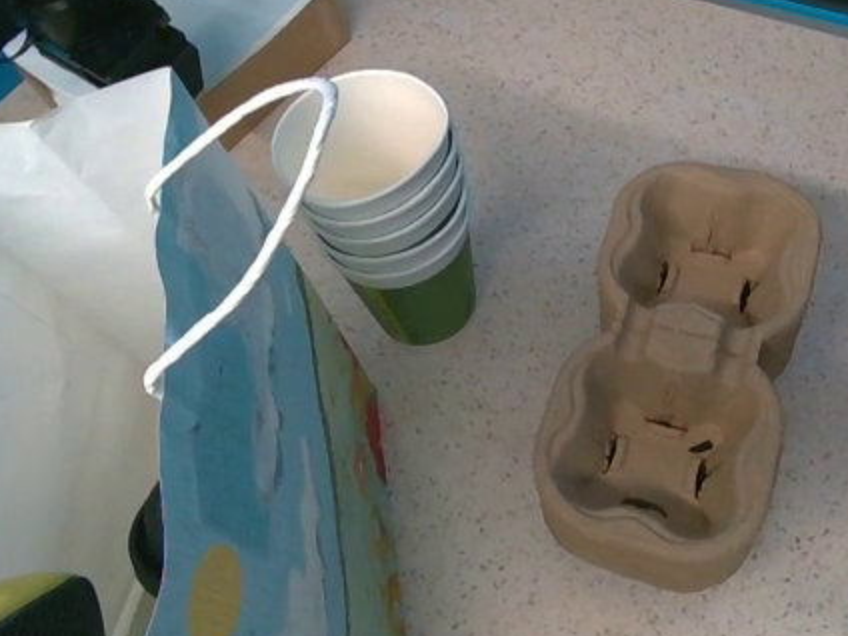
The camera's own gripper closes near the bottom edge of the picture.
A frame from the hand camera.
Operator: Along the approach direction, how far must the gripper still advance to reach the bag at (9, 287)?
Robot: 23.8 centimeters
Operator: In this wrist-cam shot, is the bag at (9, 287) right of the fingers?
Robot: no
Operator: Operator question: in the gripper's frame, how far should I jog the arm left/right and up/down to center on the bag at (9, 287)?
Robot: 20.0 centimeters left, 6.3 centimeters down
